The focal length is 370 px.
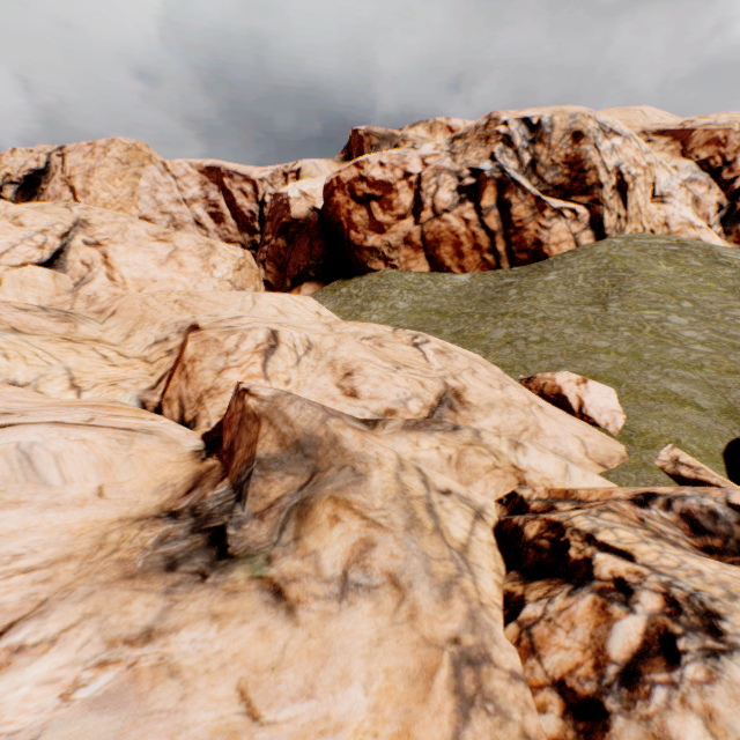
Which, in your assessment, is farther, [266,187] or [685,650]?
[266,187]

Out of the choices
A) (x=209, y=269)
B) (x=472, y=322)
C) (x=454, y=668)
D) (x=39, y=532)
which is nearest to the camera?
(x=454, y=668)

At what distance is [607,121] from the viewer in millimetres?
34250

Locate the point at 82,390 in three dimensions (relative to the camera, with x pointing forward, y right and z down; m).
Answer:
(11.66, -9.05, 0.64)

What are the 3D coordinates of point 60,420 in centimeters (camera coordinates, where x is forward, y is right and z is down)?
(812, -679, 110)

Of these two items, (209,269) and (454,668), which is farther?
(209,269)

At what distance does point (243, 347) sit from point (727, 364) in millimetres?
18376

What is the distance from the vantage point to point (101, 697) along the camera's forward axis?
3.33m

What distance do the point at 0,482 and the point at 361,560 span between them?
6.42 metres

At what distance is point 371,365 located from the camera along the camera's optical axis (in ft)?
37.2

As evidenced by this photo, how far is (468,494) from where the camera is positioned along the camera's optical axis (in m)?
7.72

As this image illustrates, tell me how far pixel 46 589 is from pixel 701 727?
6908mm

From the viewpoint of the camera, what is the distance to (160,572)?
4957 millimetres

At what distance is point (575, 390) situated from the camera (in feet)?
43.8

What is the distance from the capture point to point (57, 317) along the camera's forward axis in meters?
17.3

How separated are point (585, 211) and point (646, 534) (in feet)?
117

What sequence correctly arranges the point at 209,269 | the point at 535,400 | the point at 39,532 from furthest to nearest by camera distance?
the point at 209,269 > the point at 535,400 > the point at 39,532

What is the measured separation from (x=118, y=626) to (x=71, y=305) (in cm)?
2581

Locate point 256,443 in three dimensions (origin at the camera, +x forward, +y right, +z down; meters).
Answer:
(7.35, -2.26, 1.46)

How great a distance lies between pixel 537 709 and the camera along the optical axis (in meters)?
3.31

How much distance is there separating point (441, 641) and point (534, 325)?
19.6 m

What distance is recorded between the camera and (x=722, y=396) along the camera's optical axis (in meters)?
12.8

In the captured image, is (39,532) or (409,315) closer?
(39,532)
